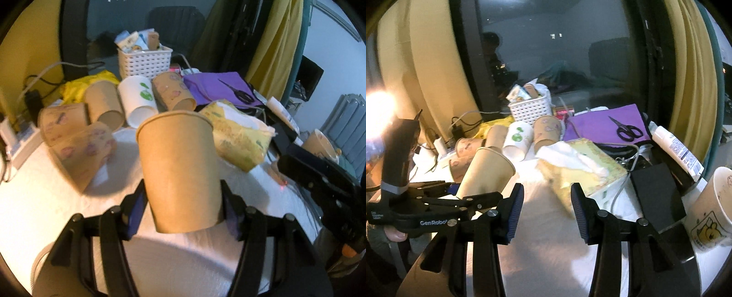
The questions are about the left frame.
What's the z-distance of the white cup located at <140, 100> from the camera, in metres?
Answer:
roughly 0.203 metres
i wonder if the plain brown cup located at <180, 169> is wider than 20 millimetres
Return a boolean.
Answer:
true
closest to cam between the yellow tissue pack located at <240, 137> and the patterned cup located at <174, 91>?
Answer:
the yellow tissue pack
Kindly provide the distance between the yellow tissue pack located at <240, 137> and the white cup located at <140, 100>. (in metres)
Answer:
roughly 0.161 metres
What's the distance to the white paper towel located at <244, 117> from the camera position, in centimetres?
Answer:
roughly 18.8 centimetres
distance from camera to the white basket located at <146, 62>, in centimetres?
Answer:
roughly 22.8 centimetres
